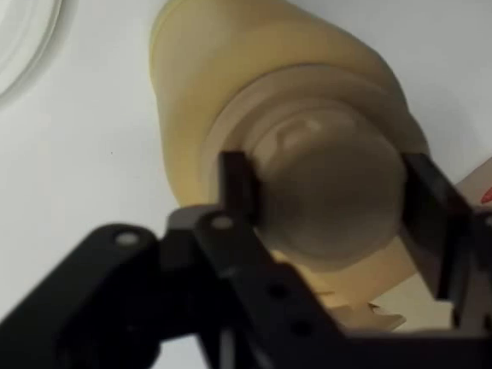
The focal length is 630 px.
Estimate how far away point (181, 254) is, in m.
0.123
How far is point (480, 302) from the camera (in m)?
0.106
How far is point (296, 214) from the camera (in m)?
0.155
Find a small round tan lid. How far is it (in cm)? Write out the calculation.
Position in the image: (328, 164)
Edge pixels: (319, 100), (339, 268)
Size in the image = √((339 - 319)² + (268 - 100)²) = 169 px
True size ≈ 4.3 cm
Depth = focal length · true size / size in the image = 630 · 4.3 / 169 = 16.0 cm
